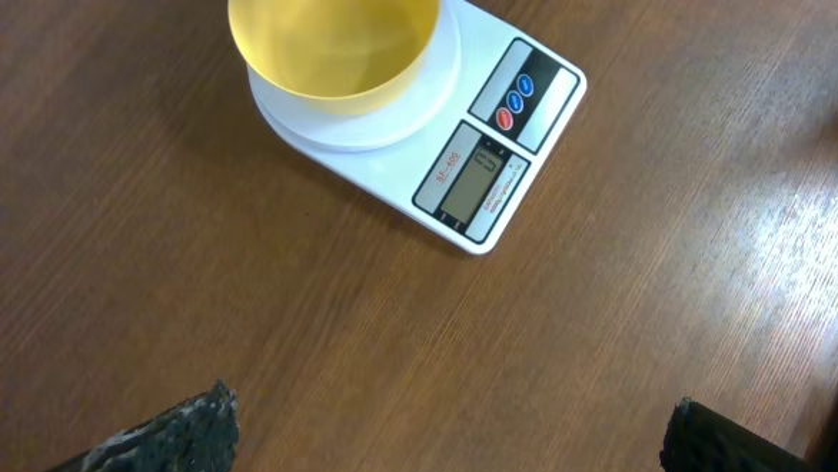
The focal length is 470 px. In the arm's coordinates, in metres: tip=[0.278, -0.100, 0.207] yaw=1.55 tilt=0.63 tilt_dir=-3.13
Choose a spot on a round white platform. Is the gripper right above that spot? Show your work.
Round white platform: at (338, 133)
Where the gripper would land: (464, 365)
Offset right in the picture ~ -0.081 m
Offset up in the picture ~ 0.146 m
Picture right, in the arm's axes = (cos(yaw), sin(yaw)) = (cos(1.55), sin(1.55)) = (0.021, 1.000)
Picture up, in the arm's axes = (-sin(yaw), cos(yaw)) = (-1.000, 0.021)
Move = offset right * picture right + offset up * picture up = -0.081 * (0.021, 1.000) + 0.146 * (-1.000, 0.021) = (-0.148, -0.078) m
Target = tip + move = (0.278, -0.100) + (-0.148, -0.078) = (0.130, -0.178) m
Length of the move = sqrt((-0.148)**2 + (-0.078)**2) = 0.167 m
Lined up (within 0.02 m)? 0.167 >= 0.02, so no
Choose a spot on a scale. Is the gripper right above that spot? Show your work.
Scale: at (446, 152)
Where the gripper would land: (464, 365)
Offset right in the picture ~ -0.012 m
Offset up in the picture ~ 0.140 m
Picture right, in the arm's axes = (cos(yaw), sin(yaw)) = (cos(1.55), sin(1.55)) = (0.021, 1.000)
Picture up, in the arm's axes = (-sin(yaw), cos(yaw)) = (-1.000, 0.021)
Move = offset right * picture right + offset up * picture up = -0.012 * (0.021, 1.000) + 0.140 * (-1.000, 0.021) = (-0.140, -0.009) m
Target = tip + move = (0.278, -0.100) + (-0.140, -0.009) = (0.138, -0.109) m
Length of the move = sqrt((-0.140)**2 + (-0.009)**2) = 0.140 m
Lined up (within 0.02 m)? 0.140 >= 0.02, so no
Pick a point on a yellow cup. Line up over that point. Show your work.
Yellow cup: at (335, 50)
Where the gripper would land: (464, 365)
Offset right in the picture ~ -0.084 m
Offset up in the picture ~ 0.201 m
Picture right, in the arm's axes = (cos(yaw), sin(yaw)) = (cos(1.55), sin(1.55)) = (0.021, 1.000)
Picture up, in the arm's axes = (-sin(yaw), cos(yaw)) = (-1.000, 0.021)
Move = offset right * picture right + offset up * picture up = -0.084 * (0.021, 1.000) + 0.201 * (-1.000, 0.021) = (-0.203, -0.080) m
Target = tip + move = (0.278, -0.100) + (-0.203, -0.080) = (0.075, -0.180) m
Length of the move = sqrt((-0.203)**2 + (-0.080)**2) = 0.218 m
Lined up to begin with (within 0.02 m)? 0.218 >= 0.02, so no
